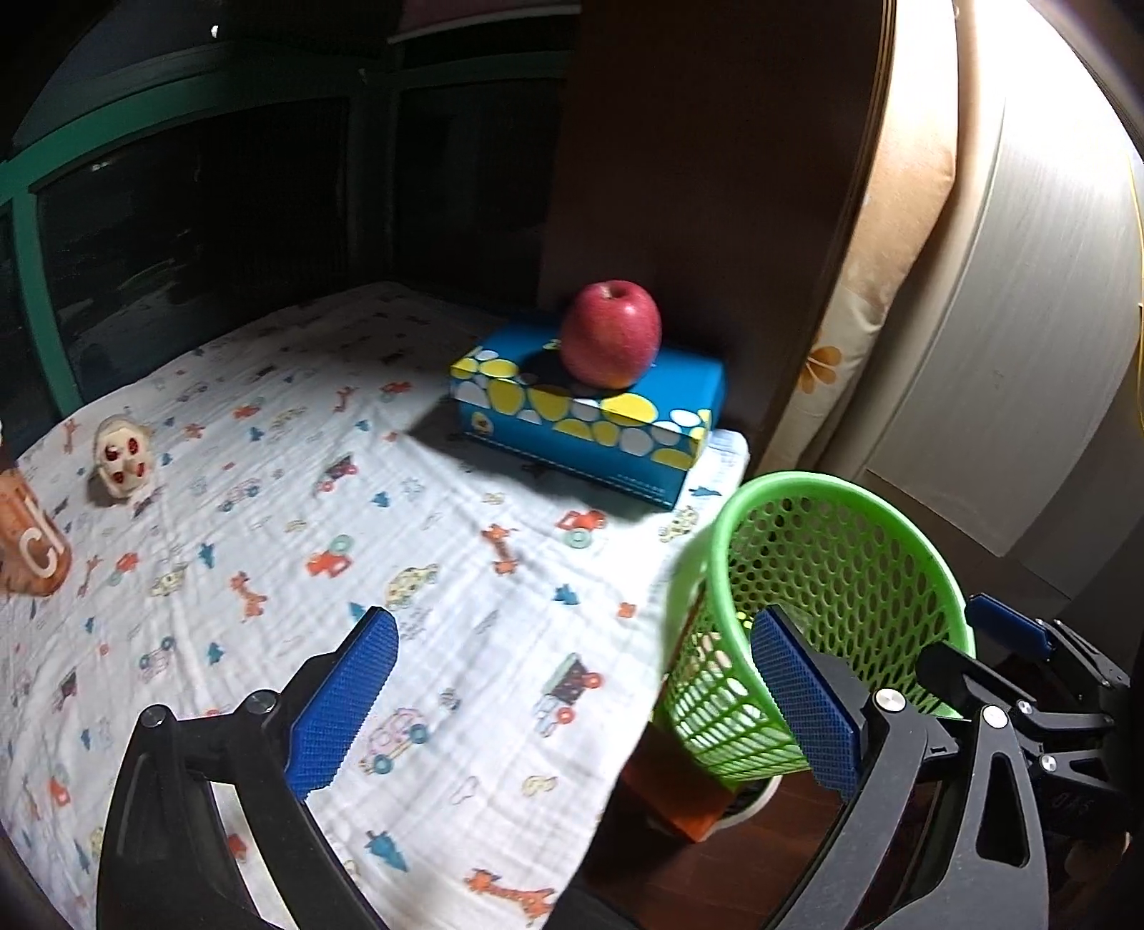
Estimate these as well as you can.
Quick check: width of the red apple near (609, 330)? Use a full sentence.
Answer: Side to side, the width of the red apple near (609, 330) is about 0.080 m.
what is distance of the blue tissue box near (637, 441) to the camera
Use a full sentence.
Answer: The blue tissue box near (637, 441) has a depth from the camera of 0.339 m.
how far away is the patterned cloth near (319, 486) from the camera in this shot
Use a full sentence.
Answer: Along the camera's viewing axis, the patterned cloth near (319, 486) is 0.361 m out.
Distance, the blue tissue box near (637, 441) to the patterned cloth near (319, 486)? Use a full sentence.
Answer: As the crow flies, the blue tissue box near (637, 441) to the patterned cloth near (319, 486) is 0.287 m.
